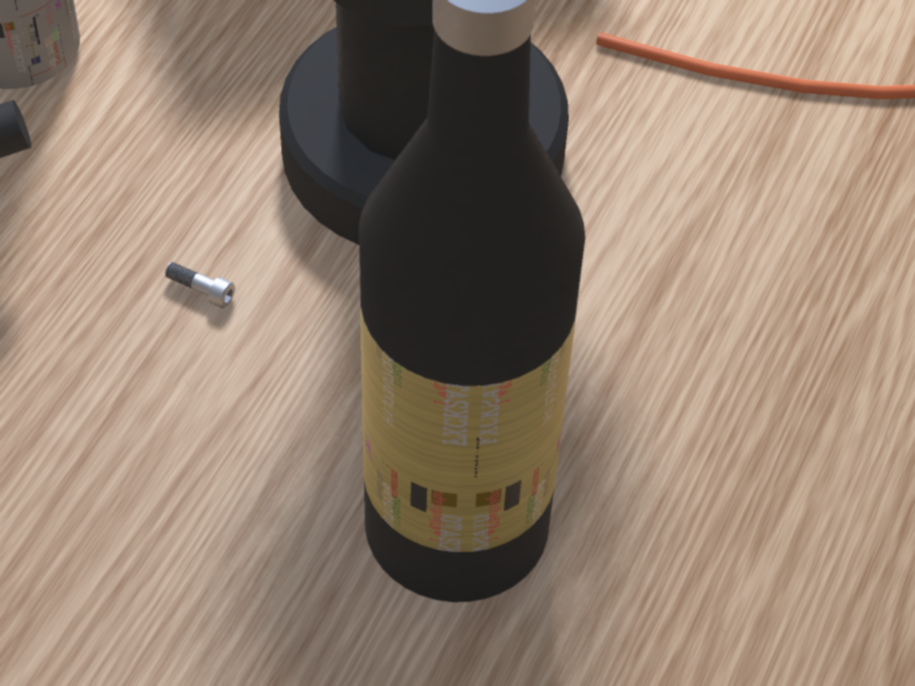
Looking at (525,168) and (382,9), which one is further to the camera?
(382,9)

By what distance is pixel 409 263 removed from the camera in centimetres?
63.2

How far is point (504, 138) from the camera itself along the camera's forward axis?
0.600m

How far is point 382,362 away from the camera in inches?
26.64

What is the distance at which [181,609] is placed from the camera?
77.9 cm

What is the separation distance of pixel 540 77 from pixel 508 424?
0.270 meters

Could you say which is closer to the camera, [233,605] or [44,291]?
[233,605]

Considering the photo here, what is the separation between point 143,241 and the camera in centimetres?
89.0

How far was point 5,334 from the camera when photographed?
85.7 cm

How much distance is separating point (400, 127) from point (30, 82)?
197mm

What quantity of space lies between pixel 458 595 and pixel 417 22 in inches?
8.96

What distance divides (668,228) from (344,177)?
0.499 feet

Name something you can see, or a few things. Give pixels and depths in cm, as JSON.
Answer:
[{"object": "bottle", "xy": [467, 320], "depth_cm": 63.4}]

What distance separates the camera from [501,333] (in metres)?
0.642

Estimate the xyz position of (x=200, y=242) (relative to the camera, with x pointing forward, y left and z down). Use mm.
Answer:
(891, 116, -46)

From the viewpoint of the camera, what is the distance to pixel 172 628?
2.540 ft

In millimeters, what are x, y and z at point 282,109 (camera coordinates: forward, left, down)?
(896, 80, -107)

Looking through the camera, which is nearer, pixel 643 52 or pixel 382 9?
pixel 382 9
